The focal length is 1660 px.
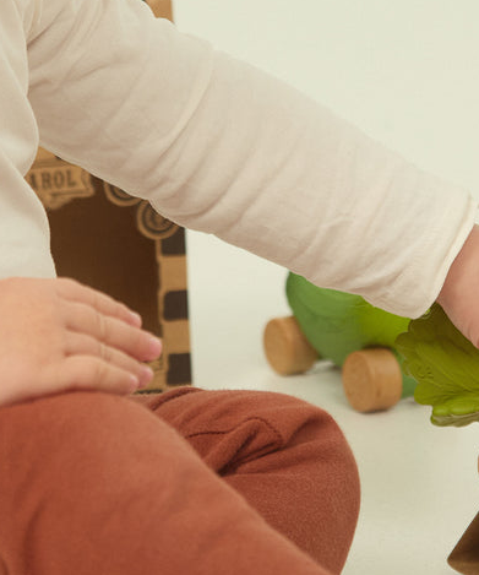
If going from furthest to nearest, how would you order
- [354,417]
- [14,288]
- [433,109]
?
[433,109]
[354,417]
[14,288]

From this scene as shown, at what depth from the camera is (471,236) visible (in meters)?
1.09

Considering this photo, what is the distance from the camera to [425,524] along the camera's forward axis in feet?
3.79

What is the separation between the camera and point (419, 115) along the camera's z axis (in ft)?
6.58

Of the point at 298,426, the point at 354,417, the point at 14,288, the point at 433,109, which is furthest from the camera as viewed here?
the point at 433,109

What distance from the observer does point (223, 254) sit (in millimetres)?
1744

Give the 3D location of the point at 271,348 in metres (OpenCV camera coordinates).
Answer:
(0.03, 0.05, 1.47)

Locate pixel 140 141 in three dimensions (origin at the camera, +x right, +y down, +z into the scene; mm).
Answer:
(-66, -97, 1107)

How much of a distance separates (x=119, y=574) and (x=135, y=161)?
0.45m

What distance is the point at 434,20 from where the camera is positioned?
230cm

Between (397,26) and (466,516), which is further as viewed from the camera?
(397,26)

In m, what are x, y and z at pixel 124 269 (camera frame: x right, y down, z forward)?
(-0.10, -0.02, 1.39)

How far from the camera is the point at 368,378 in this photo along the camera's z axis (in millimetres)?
1356

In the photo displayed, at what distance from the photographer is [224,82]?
111 centimetres

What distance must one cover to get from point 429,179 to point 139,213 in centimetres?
34

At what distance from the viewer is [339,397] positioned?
1.41 m

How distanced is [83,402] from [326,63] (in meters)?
1.45

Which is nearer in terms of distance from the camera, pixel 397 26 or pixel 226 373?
pixel 226 373

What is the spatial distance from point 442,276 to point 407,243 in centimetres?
3

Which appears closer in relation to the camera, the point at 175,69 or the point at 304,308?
the point at 175,69

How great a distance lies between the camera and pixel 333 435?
1025 mm

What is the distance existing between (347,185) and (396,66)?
1.10 metres

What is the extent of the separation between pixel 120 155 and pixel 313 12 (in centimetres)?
126
